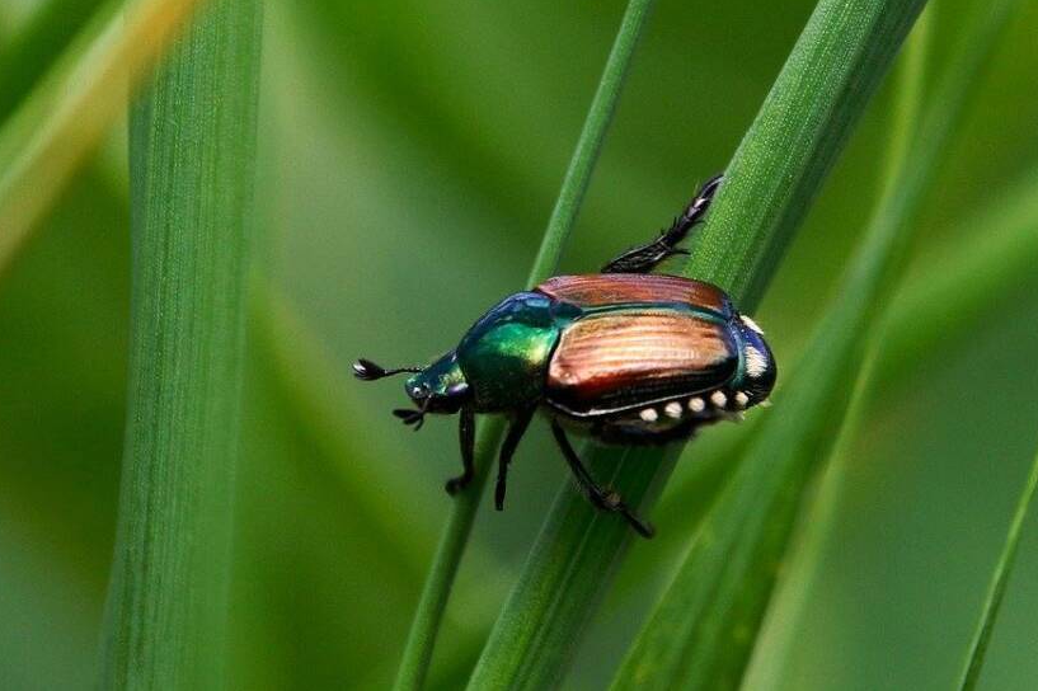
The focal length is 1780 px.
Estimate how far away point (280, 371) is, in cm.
5.6
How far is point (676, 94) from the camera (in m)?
0.068
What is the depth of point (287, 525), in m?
0.058
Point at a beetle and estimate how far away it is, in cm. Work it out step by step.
Pixel: (599, 361)
Endpoints: (395, 412), (755, 324)
Span in pixels = √((755 - 395)² + (412 - 324)²) = 371 px
Actual span ≈ 1.1 cm
Depth = focal length × actual span / span in pixels = 1780 × 1.1 / 371 = 5.3 cm
